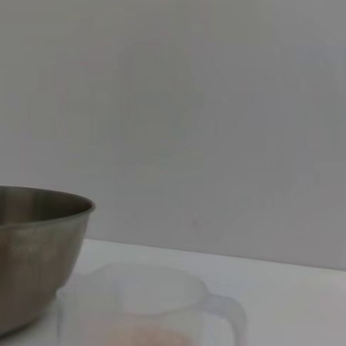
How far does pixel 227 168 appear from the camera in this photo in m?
0.554

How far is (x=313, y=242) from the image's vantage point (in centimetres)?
54.7

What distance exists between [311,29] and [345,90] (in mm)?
81

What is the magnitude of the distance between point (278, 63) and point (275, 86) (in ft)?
0.088

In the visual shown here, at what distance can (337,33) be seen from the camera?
0.511m

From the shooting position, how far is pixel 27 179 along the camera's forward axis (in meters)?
0.610

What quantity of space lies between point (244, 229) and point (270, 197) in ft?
0.177

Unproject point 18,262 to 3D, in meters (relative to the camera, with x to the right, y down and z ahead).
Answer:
(-0.098, 0.057, 0.277)

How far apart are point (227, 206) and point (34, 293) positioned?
0.314m

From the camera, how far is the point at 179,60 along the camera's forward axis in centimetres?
54.6

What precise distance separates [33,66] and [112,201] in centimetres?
20.9

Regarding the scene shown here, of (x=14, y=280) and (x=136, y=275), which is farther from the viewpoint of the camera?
(x=136, y=275)

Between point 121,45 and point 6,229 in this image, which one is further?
point 121,45

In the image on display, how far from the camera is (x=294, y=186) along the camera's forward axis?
542mm

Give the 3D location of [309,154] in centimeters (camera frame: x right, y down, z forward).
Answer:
(16.5, -2.2, 53.4)

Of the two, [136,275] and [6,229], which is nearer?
[6,229]

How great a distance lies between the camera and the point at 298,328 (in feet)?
1.197

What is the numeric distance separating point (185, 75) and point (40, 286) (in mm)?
336

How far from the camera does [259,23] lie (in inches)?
20.66

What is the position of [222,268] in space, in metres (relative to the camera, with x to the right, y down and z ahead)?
(0.058, 0.113, 0.519)

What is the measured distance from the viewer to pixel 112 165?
0.583 m
